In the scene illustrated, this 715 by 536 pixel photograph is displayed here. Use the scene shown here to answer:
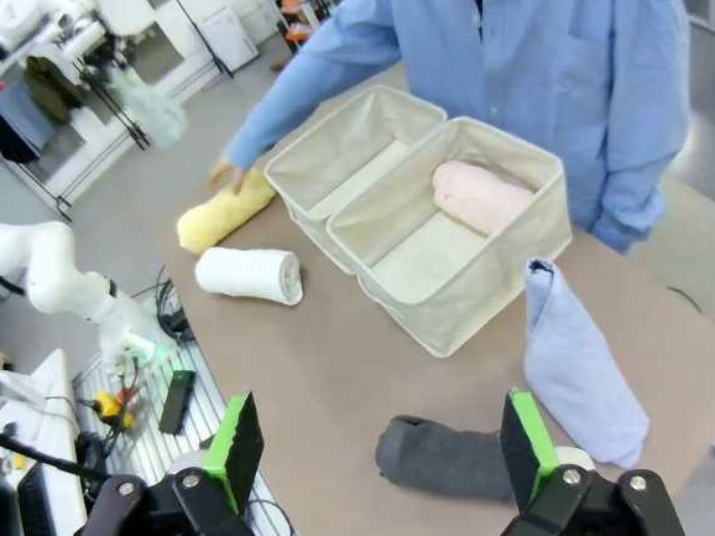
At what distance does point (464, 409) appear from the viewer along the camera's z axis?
550 millimetres

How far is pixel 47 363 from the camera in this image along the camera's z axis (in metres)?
1.086

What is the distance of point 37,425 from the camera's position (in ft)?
3.184

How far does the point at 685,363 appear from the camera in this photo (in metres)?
0.454

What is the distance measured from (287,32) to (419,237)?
10.520 feet

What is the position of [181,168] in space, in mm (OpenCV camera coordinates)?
(-1334, -753, 3171)

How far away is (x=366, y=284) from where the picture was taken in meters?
0.642

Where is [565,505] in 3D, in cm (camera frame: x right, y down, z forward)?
(4.6, 5.2, 8.2)

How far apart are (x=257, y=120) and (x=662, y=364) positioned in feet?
2.469

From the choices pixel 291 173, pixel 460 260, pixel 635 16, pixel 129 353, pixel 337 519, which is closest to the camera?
pixel 635 16

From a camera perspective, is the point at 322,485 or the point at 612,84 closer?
the point at 612,84

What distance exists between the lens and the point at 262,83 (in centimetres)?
347.4

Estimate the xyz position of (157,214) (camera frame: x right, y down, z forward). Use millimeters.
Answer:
(-1388, -375, 2901)

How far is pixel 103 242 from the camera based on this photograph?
306.9 cm

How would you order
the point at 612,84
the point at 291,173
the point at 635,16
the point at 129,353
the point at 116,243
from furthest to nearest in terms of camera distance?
the point at 116,243
the point at 129,353
the point at 291,173
the point at 612,84
the point at 635,16

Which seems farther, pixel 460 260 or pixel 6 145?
pixel 6 145

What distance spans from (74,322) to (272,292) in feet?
8.934

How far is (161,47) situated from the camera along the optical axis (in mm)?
3586

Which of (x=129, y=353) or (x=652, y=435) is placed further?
(x=129, y=353)

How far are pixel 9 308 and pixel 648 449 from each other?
15.760 ft

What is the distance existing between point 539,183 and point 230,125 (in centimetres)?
309.7

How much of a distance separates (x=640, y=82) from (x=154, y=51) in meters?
4.260

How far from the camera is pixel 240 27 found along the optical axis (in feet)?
11.978
